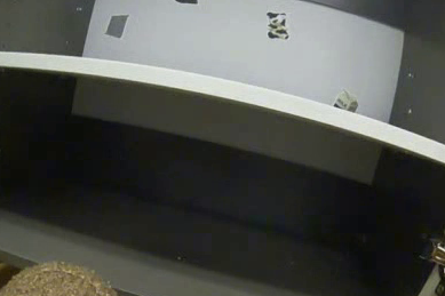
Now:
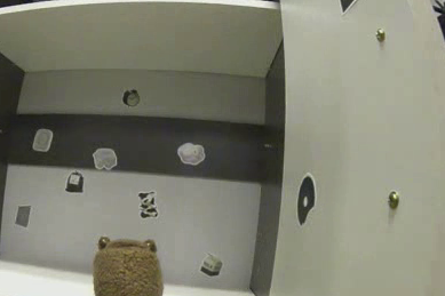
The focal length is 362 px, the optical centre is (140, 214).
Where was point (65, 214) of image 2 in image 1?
[173, 25]
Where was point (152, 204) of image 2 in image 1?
[283, 25]
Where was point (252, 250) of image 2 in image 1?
[391, 96]
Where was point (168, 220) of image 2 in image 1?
[301, 45]
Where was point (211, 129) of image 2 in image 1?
out of view
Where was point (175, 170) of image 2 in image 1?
out of view
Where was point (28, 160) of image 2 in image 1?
out of view
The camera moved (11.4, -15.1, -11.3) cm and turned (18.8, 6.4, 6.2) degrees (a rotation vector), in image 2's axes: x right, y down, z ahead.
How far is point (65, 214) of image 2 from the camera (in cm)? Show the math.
Same point in image 1: (173, 25)
Lens distortion: too large to triangulate
Depth ≈ 71.0 cm
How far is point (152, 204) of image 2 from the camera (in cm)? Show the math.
Same point in image 1: (283, 25)
Lens distortion: too large to triangulate
Depth ≈ 68.6 cm
